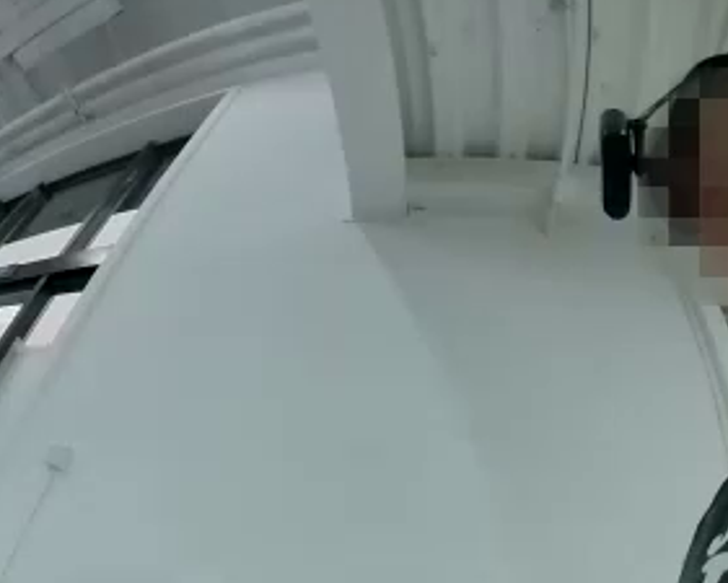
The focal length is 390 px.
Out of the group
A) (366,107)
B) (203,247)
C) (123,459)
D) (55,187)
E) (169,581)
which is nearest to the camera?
(169,581)

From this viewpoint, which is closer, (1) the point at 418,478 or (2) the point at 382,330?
(1) the point at 418,478

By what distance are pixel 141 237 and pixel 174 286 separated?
20.40 inches

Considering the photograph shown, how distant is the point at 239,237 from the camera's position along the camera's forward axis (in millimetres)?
1574

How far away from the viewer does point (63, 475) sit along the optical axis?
82.4 centimetres

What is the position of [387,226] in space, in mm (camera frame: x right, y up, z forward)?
(83, 222, 1504)

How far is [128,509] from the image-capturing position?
76.2 cm

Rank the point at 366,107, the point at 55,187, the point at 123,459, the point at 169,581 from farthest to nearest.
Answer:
the point at 55,187
the point at 366,107
the point at 123,459
the point at 169,581

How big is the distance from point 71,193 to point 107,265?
2.526m

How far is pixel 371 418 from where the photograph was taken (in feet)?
3.133

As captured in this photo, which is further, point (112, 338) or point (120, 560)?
point (112, 338)

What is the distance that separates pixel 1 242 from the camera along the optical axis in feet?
9.081

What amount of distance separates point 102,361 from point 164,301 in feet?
1.073

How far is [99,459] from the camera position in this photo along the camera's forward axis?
2.848 feet

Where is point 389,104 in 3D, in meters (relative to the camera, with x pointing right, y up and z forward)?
(0.099, 0.529, 1.224)

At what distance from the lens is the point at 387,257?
1.385 meters

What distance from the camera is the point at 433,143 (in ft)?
5.129

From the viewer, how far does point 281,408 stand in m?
0.986

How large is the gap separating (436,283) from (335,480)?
2.206 feet

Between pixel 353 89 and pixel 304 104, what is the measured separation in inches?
59.30

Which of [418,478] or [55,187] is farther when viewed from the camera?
[55,187]

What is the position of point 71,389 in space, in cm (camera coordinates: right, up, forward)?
(-98.6, -28.9, 107.3)

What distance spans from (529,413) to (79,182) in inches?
164.91
